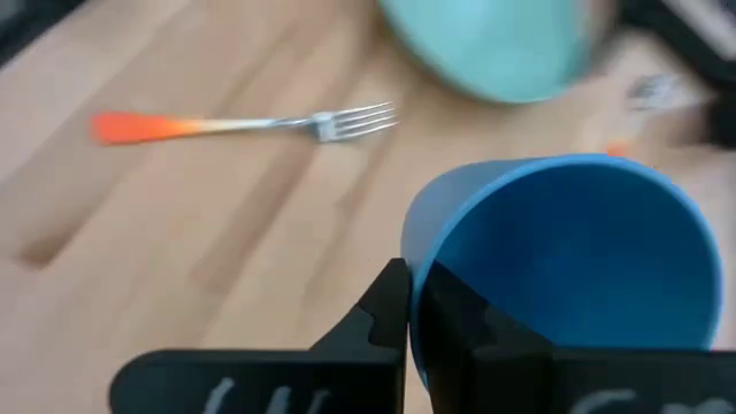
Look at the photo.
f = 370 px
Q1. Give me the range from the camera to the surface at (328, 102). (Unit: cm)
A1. It's 30.4cm away.

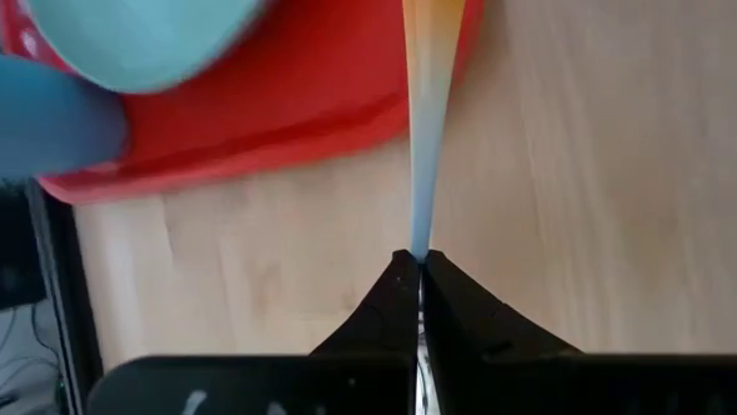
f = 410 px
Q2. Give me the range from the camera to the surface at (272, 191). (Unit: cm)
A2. It's 22.0cm away.

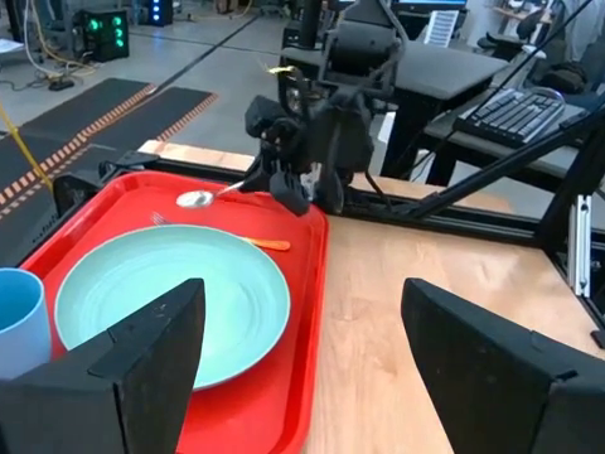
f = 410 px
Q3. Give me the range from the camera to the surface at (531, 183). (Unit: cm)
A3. It's 86.1cm away.

